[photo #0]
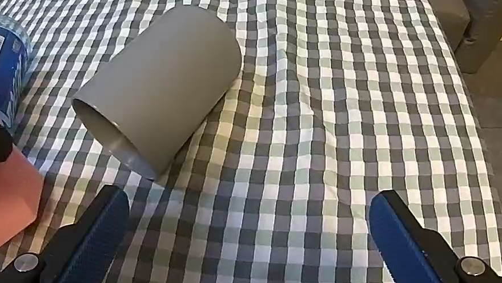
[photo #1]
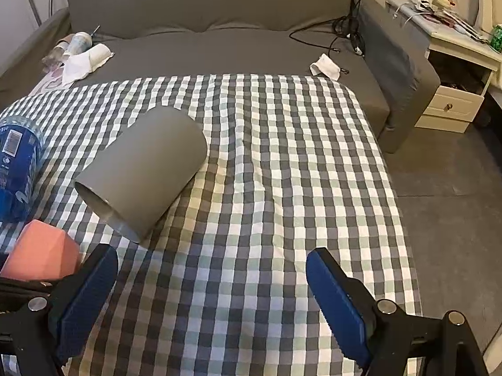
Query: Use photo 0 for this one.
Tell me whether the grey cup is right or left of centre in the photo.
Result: left
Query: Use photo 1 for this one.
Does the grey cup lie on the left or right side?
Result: left
